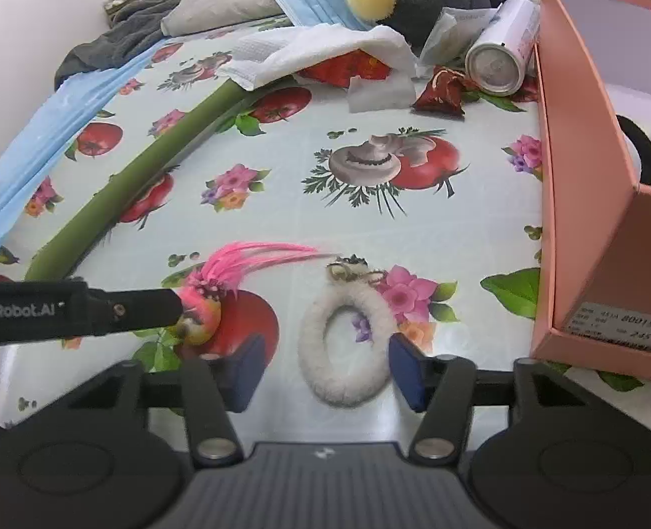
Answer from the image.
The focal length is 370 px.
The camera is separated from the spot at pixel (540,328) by 6.3 in.
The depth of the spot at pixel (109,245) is 11.5 in.
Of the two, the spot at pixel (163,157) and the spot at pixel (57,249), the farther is the spot at pixel (163,157).
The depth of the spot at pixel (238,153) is 12.9 in.
